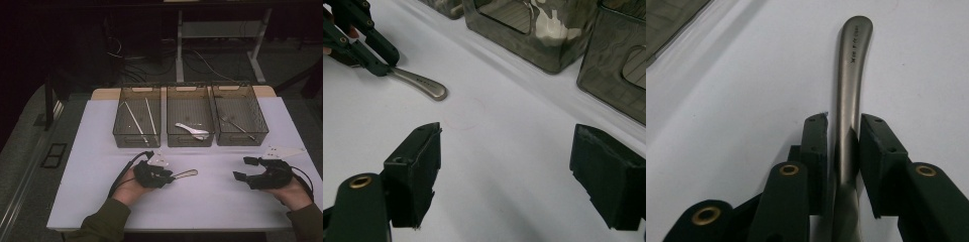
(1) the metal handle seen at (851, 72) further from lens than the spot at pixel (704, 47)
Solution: No
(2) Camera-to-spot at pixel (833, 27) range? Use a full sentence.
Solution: The range from the camera to the spot at pixel (833, 27) is 5.8 inches.
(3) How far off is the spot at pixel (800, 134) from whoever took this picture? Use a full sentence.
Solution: In camera coordinates, the spot at pixel (800, 134) has a depth of 4.6 inches.
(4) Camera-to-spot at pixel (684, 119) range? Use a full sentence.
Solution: The estimated depth of the spot at pixel (684, 119) from the camera is 4.8 inches.
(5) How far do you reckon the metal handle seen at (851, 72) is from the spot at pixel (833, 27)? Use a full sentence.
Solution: The distance separating the metal handle seen at (851, 72) and the spot at pixel (833, 27) is roughly 1.9 inches.
